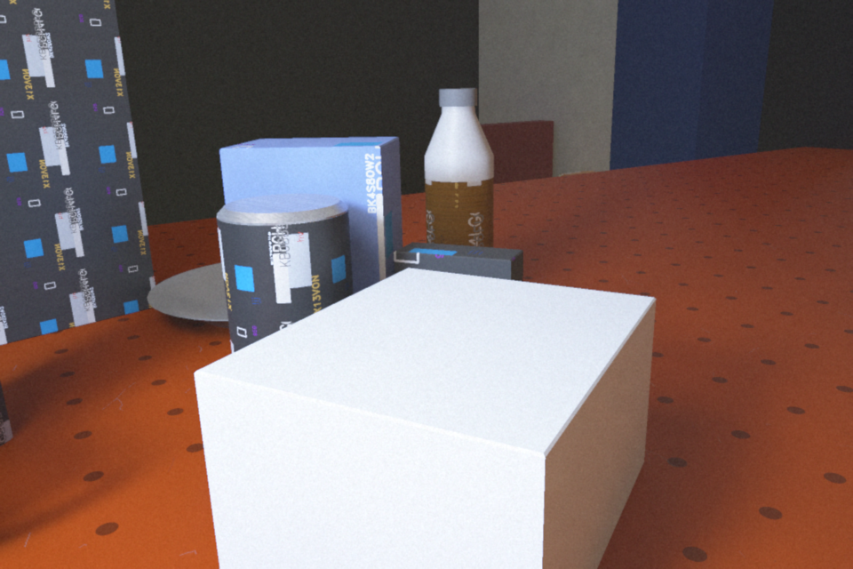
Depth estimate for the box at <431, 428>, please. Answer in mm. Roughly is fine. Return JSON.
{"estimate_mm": 198}

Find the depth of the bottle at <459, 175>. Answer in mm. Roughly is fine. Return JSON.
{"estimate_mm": 536}

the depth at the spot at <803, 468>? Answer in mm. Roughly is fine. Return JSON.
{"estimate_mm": 325}

